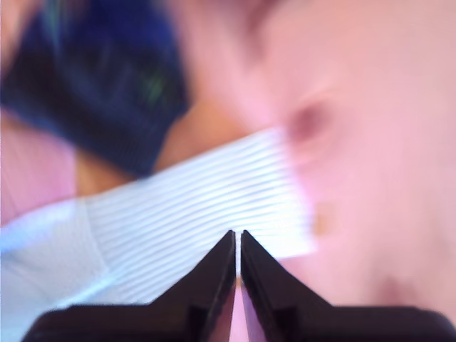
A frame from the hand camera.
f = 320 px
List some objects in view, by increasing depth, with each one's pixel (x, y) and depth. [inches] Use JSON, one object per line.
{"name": "pink fabric", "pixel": [38, 168], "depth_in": 5.7}
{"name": "dark blue cloth", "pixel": [107, 79], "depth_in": 5.8}
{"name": "white striped cloth", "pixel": [130, 243], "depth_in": 6.1}
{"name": "pink fabric", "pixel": [364, 92], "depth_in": 7.2}

